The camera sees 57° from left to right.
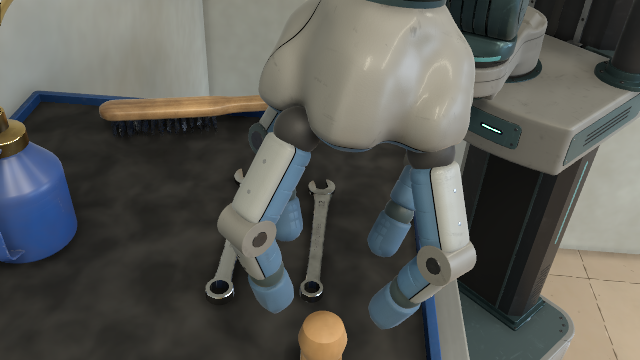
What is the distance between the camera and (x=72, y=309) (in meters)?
0.47

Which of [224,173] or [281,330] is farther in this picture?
[224,173]

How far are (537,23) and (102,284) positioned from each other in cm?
70.3

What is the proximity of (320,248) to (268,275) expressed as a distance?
9.01 inches

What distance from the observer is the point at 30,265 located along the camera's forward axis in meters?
0.51

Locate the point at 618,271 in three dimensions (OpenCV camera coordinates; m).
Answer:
(0.951, 0.292, 1.894)

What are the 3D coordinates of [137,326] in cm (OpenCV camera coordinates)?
(-14.2, 11.4, 46.2)

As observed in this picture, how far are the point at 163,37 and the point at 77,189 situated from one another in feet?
2.33

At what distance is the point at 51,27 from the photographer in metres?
0.76

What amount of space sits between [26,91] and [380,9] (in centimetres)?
58.9

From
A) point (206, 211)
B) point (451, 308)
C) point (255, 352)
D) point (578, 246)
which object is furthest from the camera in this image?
point (578, 246)

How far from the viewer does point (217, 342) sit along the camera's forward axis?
453 mm

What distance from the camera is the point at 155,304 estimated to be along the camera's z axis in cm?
48.0

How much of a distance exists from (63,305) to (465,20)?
0.53 metres

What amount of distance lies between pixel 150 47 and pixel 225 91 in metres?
0.54

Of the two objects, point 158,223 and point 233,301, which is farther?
point 158,223

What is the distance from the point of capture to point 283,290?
1.045 feet

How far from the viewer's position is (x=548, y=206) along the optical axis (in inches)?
46.45

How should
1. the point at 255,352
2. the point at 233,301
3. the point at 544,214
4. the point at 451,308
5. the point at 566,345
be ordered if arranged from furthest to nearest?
1. the point at 566,345
2. the point at 544,214
3. the point at 451,308
4. the point at 233,301
5. the point at 255,352

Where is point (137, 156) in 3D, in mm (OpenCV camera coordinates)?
(-196, -25, 639)

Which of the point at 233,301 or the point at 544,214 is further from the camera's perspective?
the point at 544,214

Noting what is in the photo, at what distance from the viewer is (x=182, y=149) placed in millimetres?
654

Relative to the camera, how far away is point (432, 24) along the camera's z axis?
261 mm
